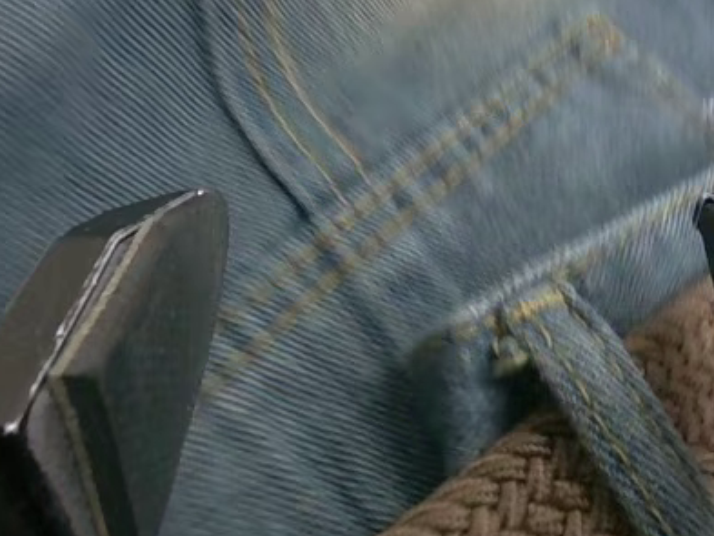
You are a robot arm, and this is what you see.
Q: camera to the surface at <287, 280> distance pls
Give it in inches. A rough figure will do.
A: 5
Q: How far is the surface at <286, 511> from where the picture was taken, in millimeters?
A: 105
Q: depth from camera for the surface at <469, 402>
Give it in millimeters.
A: 106
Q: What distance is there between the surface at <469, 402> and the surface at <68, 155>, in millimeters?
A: 74
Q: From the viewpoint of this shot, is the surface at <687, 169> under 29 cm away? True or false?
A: True.
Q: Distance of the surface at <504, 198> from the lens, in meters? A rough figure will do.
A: 0.14
